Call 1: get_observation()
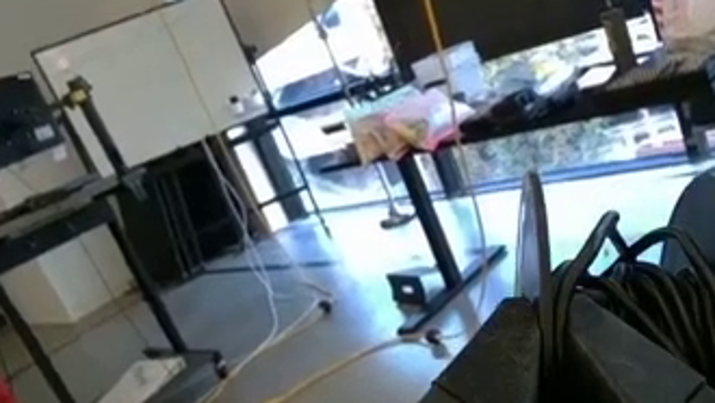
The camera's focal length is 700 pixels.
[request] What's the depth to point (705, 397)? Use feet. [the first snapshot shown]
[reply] About 0.2 ft.
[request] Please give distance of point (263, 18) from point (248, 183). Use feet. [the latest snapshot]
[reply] About 3.6 ft.
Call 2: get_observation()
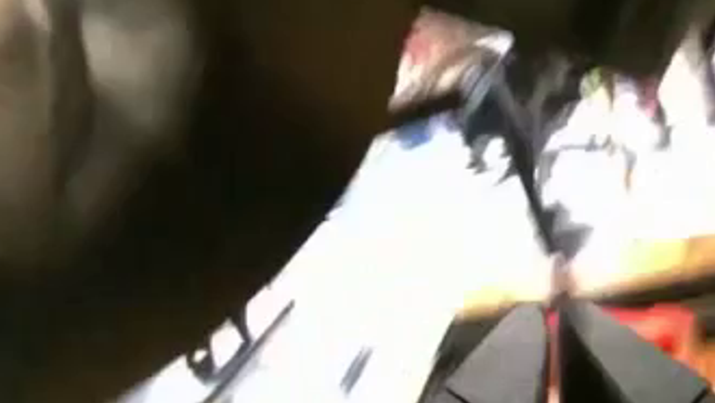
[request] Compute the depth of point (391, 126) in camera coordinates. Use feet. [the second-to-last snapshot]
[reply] About 8.0 ft.
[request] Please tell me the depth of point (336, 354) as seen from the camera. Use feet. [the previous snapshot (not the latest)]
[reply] About 10.0 ft.
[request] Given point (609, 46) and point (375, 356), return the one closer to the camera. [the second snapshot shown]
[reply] Point (609, 46).
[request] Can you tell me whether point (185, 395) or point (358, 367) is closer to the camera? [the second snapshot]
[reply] Point (358, 367).
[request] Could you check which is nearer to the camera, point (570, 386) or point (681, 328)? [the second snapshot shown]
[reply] Point (570, 386).
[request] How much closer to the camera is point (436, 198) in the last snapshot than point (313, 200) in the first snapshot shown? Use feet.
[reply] 4.8 ft.
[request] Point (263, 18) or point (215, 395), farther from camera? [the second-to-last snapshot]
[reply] Point (263, 18).
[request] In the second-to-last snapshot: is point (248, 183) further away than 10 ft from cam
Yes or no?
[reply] Yes.
